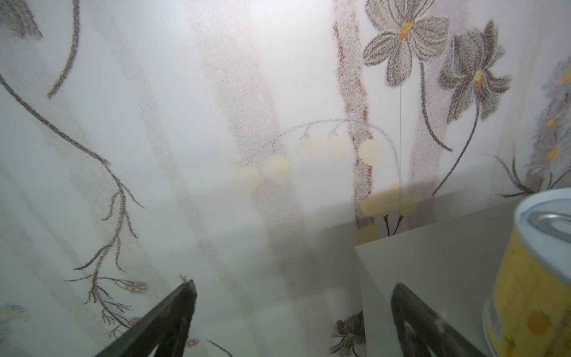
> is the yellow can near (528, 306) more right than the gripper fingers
yes
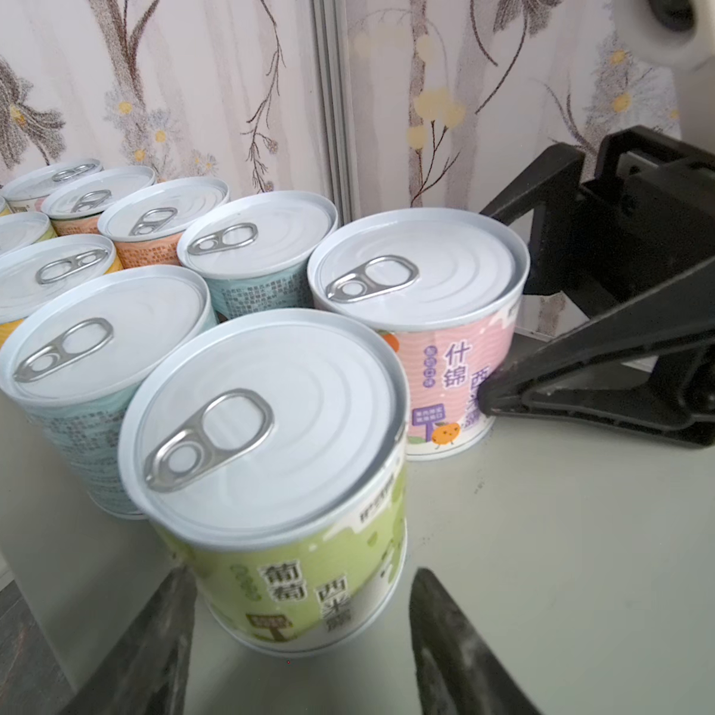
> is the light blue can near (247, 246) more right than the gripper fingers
no
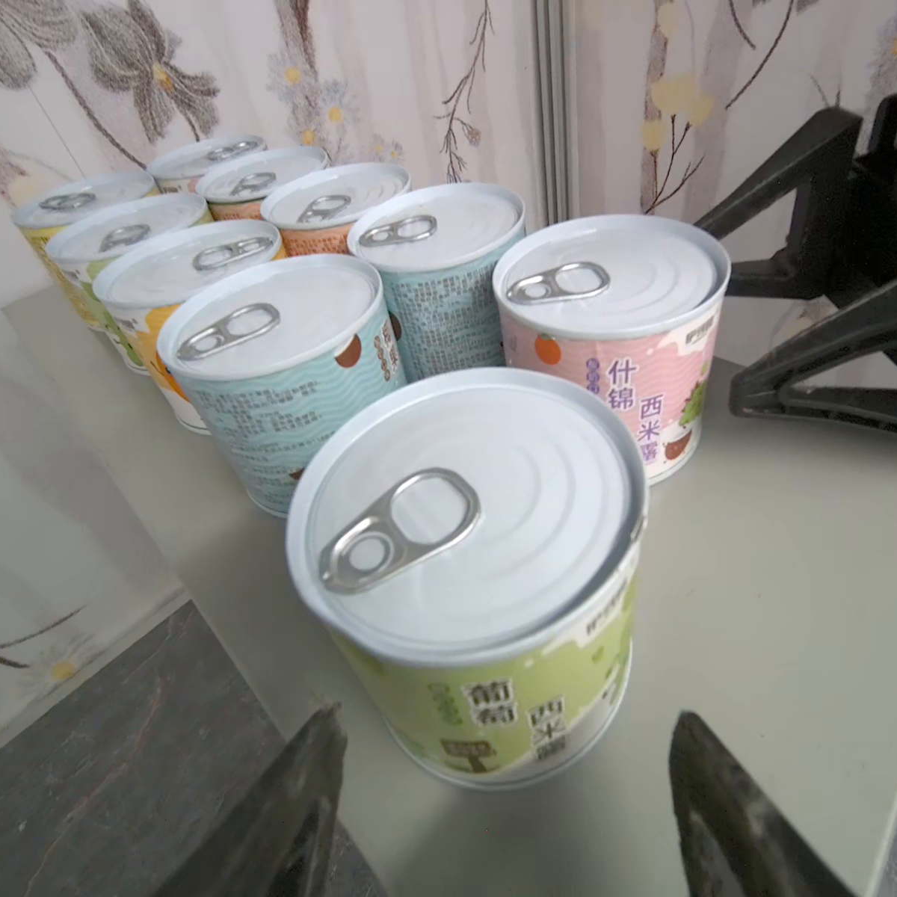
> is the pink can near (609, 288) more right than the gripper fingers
yes
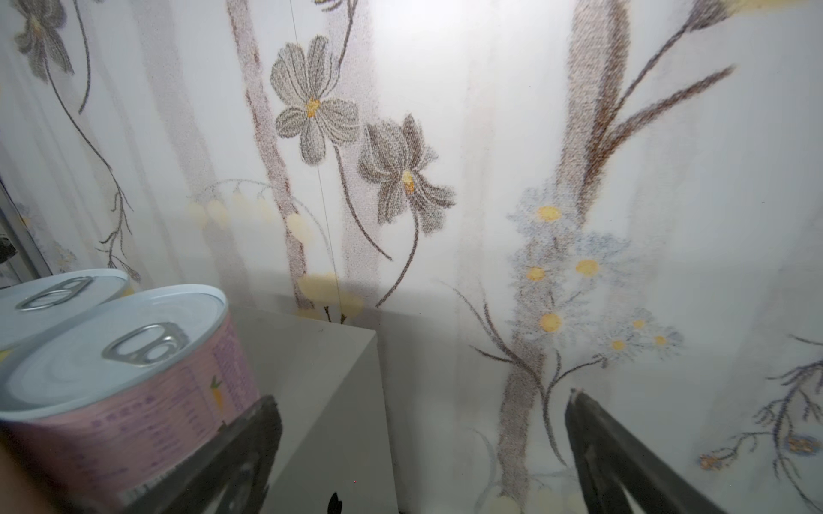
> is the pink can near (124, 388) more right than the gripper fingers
no
